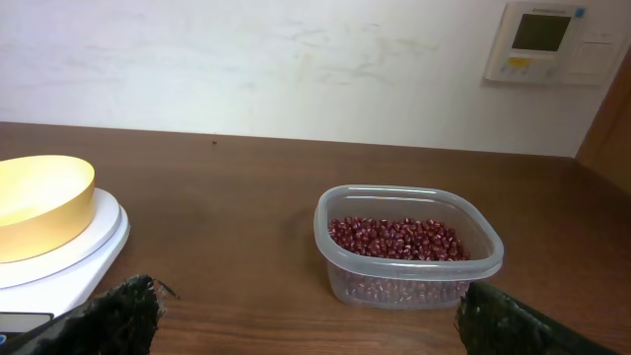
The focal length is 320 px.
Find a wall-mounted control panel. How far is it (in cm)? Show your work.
Location: (549, 40)
Endpoints: (495, 40), (576, 45)
Span in pixels = sqrt((576 - 495)**2 + (45 - 40)**2) = 81 px
Actual span ~ 13.7 cm
Distance from the camera = focal length * actual span / span in pixels = 320 * 13.7 / 81 = 54.1 cm
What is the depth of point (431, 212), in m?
0.344
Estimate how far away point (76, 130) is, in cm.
58.5
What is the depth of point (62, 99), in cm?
58.3
